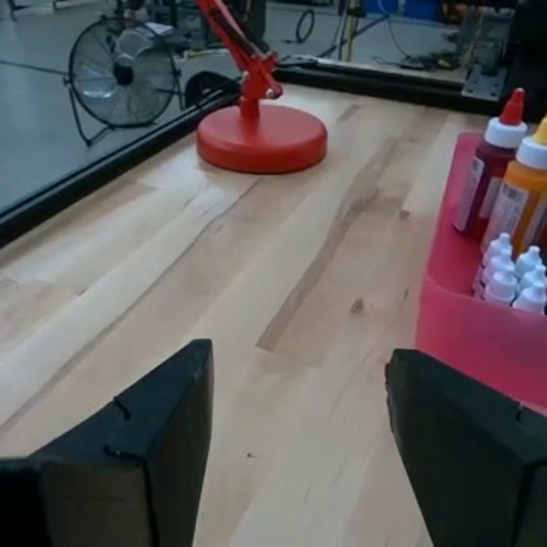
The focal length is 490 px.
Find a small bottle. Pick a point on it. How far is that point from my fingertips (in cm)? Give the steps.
Where the fingertips would meet: at (306, 364), depth ≈ 11.0 cm
Small bottle: at (505, 135), depth ≈ 38.7 cm
Ahead = object depth - fingertip depth = 38.7 - 11.0 = 27.7 cm
Right of the fingertips ≈ 18.3 cm
Down from the fingertips ≈ -13.1 cm
Straight-line distance = √(ahead² + right² + down²) = √(27.7² + 18.3² + (-13.1)²) = 35.7 cm
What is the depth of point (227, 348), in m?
0.327
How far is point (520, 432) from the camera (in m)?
0.066
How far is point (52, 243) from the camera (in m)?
0.422
